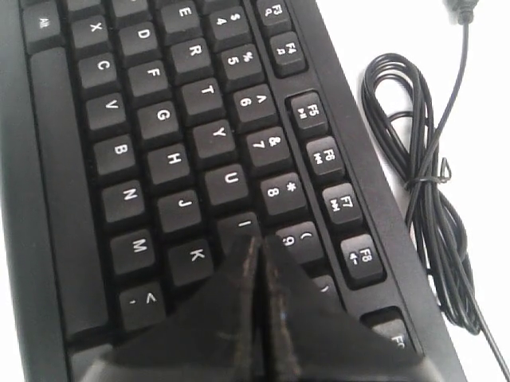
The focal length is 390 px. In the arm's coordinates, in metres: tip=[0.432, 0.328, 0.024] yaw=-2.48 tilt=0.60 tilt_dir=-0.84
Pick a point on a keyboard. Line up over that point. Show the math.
Keyboard: at (172, 127)
Where the gripper would land: (260, 283)
Gap right in the image ≈ -0.035 m
Gap up in the image ≈ 0.059 m
Image right, in the arm's axes = (cos(yaw), sin(yaw)) = (cos(-2.48), sin(-2.48)) = (-0.789, -0.614)
Image up, in the arm's axes = (-sin(yaw), cos(yaw)) = (0.614, -0.789)
Move = gap right × image right + gap up × image up = -0.035 × (-0.789, -0.614) + 0.059 × (0.614, -0.789) = (0.064, -0.025) m
New position = tip + move = (0.432, 0.328) + (0.064, -0.025) = (0.496, 0.303) m
Length of the move = √(0.064² + (-0.025)²) = 0.069 m
Lined up before the move (within 0.02 m)? 0.069 ≥ 0.02, so no
